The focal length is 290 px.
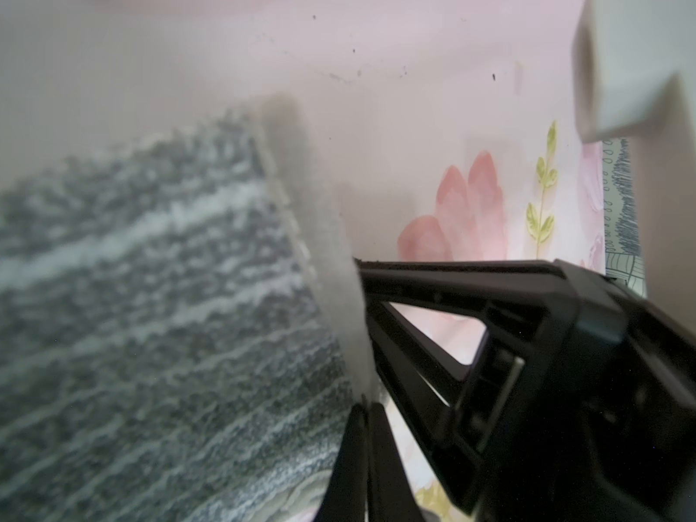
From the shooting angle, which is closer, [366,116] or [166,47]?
[166,47]

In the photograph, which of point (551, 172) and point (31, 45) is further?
point (551, 172)

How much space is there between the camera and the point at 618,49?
65 mm

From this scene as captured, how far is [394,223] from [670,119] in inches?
4.00

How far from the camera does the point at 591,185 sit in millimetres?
288

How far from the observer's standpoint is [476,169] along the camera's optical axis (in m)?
0.182

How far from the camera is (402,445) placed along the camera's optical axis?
174 mm

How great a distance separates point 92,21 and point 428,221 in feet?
0.478

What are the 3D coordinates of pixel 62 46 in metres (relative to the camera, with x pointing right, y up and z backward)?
(-0.075, 0.053, -0.082)

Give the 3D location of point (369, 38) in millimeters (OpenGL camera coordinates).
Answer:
(10, 94, -129)

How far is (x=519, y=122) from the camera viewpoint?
0.661ft

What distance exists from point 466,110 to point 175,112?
152 millimetres

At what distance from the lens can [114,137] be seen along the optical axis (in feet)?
0.292

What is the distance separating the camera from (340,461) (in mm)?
72

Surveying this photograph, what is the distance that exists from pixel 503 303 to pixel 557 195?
0.233 meters

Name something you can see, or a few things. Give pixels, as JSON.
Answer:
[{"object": "square dishcloth", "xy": [136, 316]}]

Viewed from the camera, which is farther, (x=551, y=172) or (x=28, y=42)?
(x=551, y=172)

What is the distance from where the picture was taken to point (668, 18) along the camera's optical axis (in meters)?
0.062
